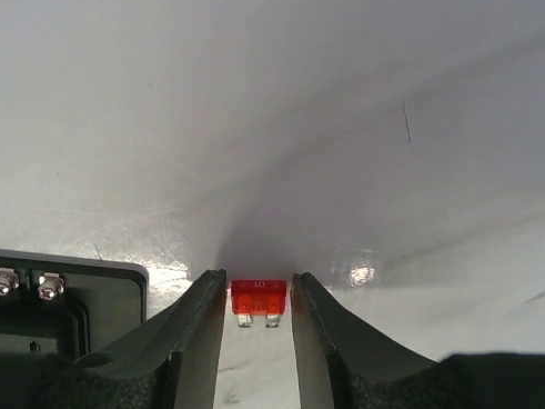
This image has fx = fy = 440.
distance from camera to point [79, 220] - 14.2 centimetres
depth at point [270, 215] - 14.3 centimetres
point [236, 17] depth (from camera) - 12.3 centimetres
